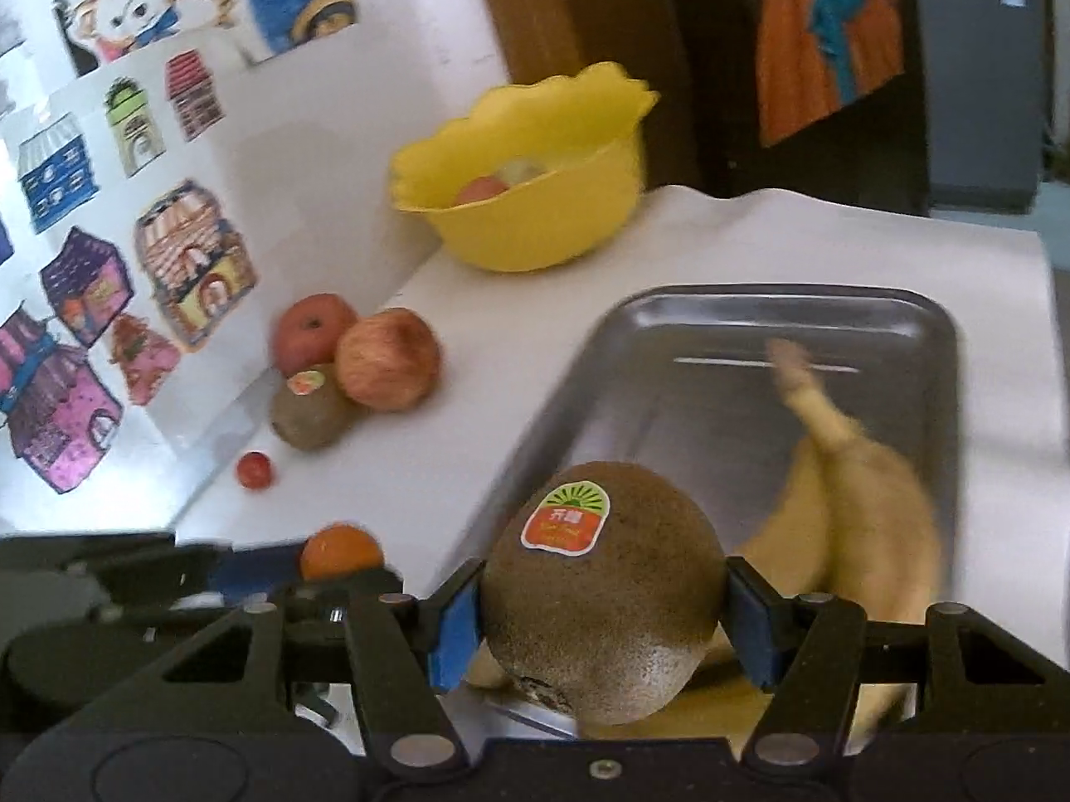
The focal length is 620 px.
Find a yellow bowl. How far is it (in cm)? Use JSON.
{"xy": [578, 125], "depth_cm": 50.2}
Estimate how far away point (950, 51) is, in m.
1.249
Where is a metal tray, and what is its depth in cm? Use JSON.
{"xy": [670, 387], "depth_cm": 33.7}
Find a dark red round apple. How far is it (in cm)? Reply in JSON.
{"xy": [306, 339], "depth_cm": 39.8}
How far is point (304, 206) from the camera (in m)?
0.426
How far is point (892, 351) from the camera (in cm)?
30.6
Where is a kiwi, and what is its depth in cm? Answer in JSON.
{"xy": [596, 631], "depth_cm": 11.0}
